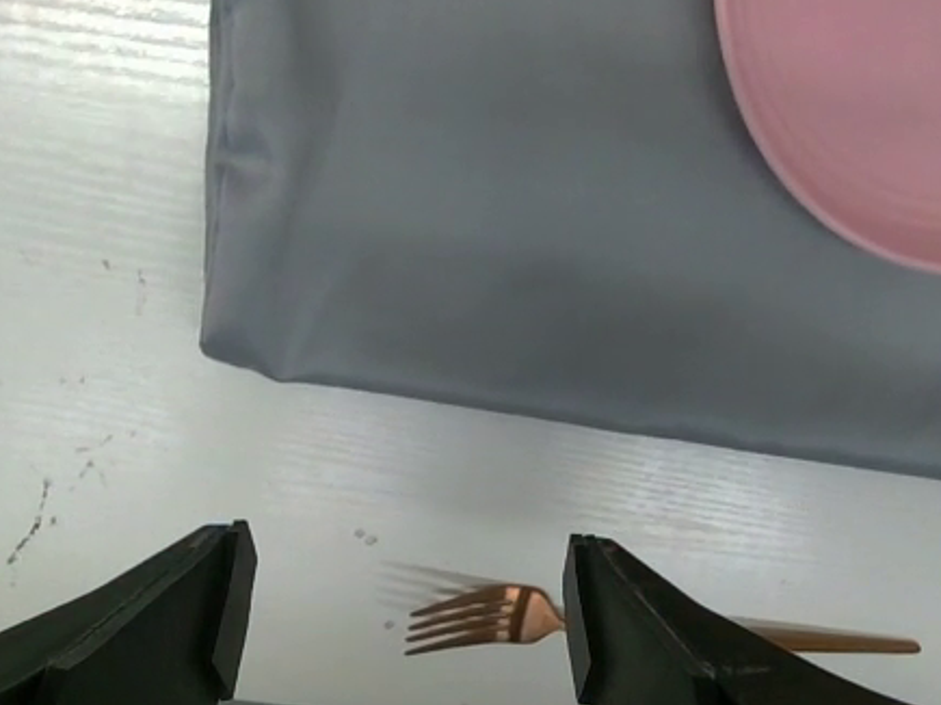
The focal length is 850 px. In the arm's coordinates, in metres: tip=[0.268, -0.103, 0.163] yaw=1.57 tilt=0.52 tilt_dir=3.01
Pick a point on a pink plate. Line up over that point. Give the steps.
Pink plate: at (929, 78)
Spot straight below the gripper: (389, 349)
Error right in the picture ≈ 0.168 m
Error up in the picture ≈ 0.086 m
Picture right, in the arm's axes = (cos(yaw), sin(yaw)) = (cos(1.57), sin(1.57)) = (0.001, 1.000)
Picture up, in the arm's axes = (-sin(yaw), cos(yaw)) = (-1.000, 0.001)
Move = error right × picture right + error up × picture up = 0.168 × (0.001, 1.000) + 0.086 × (-1.000, 0.001) = (-0.086, 0.168) m
Target = tip + move = (0.268, -0.103) + (-0.086, 0.168) = (0.182, 0.065) m
Length of the move = √((-0.086)² + 0.168²) = 0.189 m
Already lined up (within 0.02 m)? 0.189 ≥ 0.02, so no
